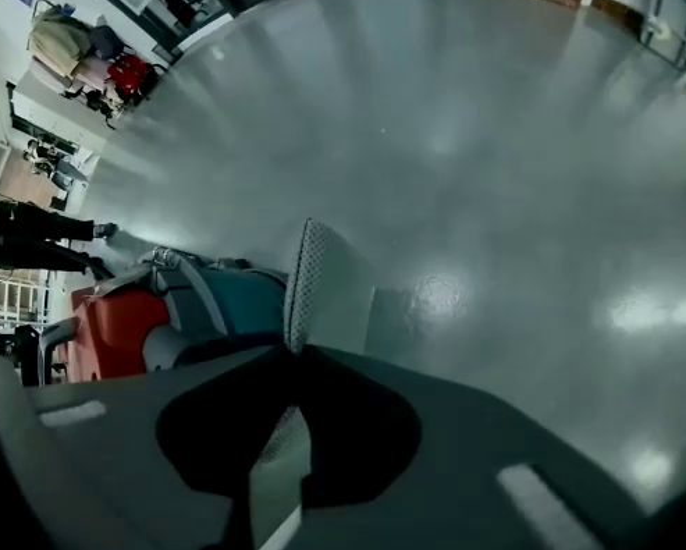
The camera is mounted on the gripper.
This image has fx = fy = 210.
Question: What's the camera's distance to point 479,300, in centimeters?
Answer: 38.7

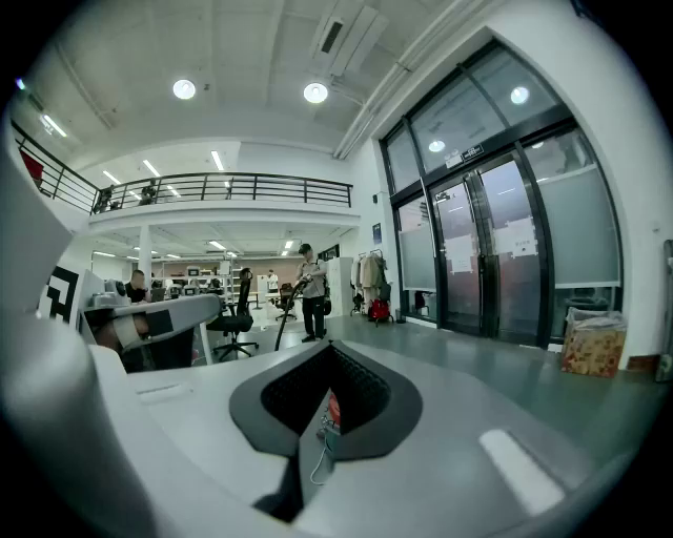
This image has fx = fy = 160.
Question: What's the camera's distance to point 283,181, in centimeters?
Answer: 353.0

